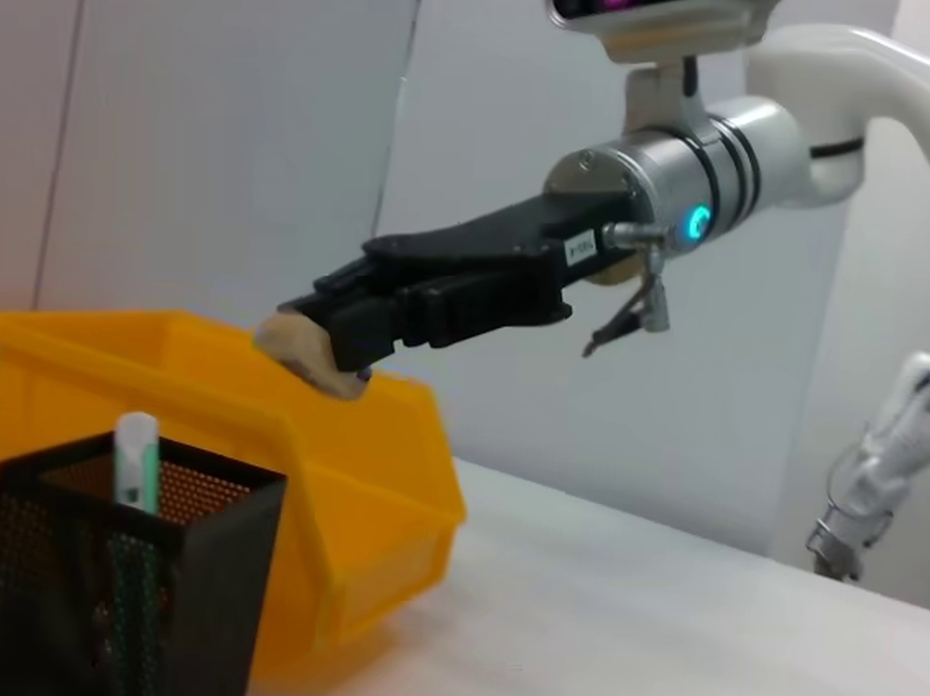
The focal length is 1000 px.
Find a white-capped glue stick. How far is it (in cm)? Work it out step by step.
Location: (137, 450)
Edges: (114, 463), (158, 463)
Size in the image = 158 − 114 = 44 px
Real size ≈ 1.5 cm
Depth = focal length × real size / size in the image = 1000 × 1.5 / 44 = 34.1 cm
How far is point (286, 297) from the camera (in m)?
0.807
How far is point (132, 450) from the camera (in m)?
0.369
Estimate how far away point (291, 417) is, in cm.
56.3
